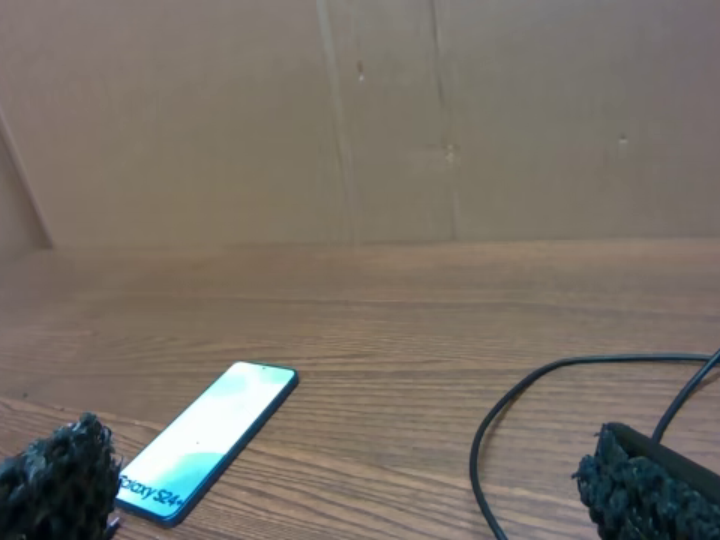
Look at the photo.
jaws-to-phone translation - Left by 134 mm, down by 207 mm, forward by 184 mm
